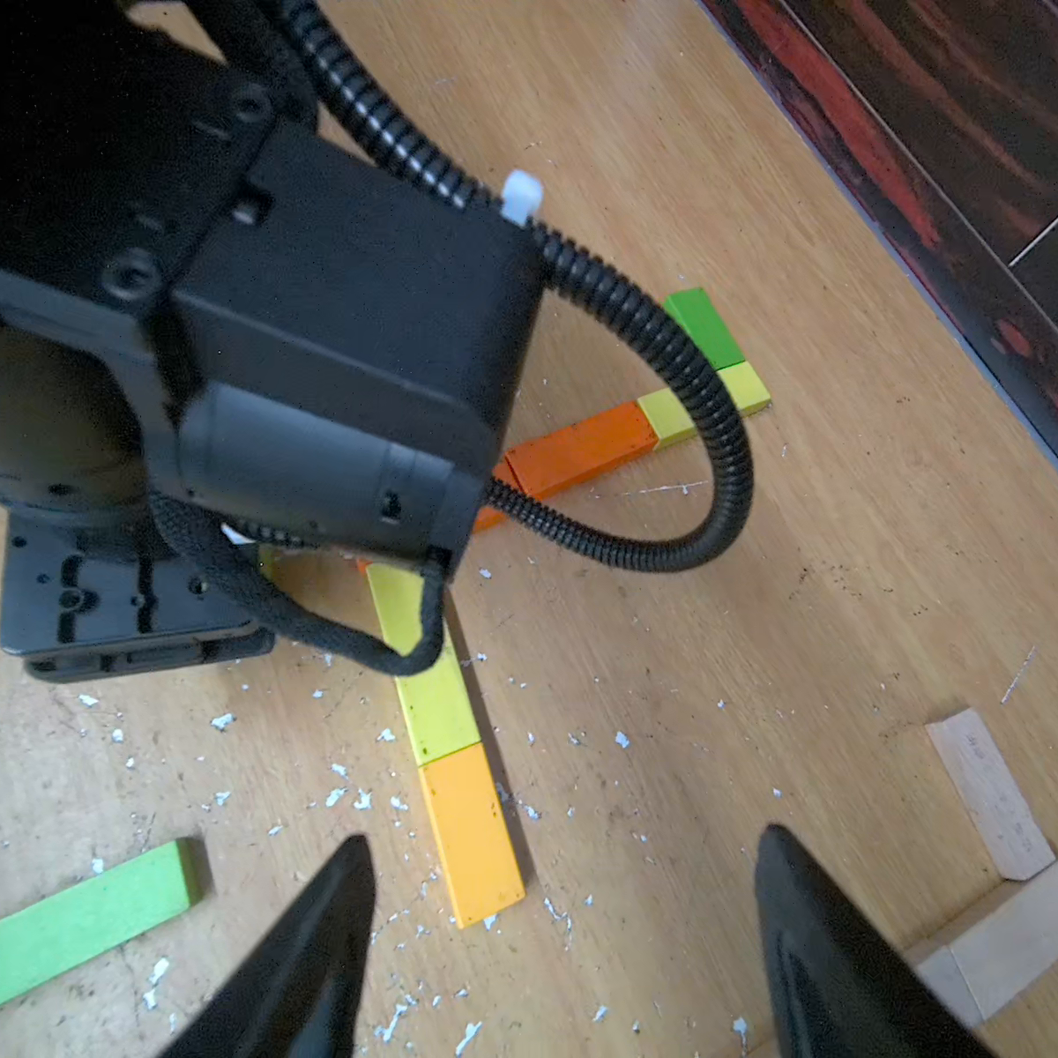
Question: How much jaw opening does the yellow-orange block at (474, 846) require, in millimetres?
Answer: 29 mm

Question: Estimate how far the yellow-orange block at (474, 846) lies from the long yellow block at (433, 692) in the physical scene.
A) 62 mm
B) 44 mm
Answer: A)

